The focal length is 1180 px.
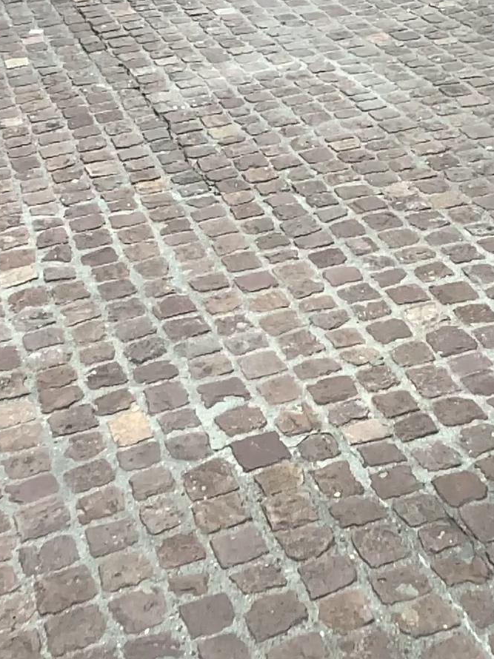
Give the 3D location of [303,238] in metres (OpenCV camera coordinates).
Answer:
(0.15, -0.24, 3.09)

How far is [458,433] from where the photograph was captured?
7.64ft

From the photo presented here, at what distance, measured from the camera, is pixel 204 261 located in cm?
304

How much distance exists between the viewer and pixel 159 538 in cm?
216

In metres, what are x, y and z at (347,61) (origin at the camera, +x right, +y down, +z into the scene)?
(0.37, -0.98, 4.28)

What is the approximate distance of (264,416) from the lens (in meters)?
2.44

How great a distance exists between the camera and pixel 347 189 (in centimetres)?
333

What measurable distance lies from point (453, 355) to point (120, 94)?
81.6 inches

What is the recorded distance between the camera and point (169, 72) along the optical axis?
435cm

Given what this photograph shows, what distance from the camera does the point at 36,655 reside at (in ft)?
6.35

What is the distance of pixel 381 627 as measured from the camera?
75.0 inches

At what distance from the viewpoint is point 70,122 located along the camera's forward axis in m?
4.02

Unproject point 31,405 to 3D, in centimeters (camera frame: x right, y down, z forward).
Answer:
(-46, 16, 258)
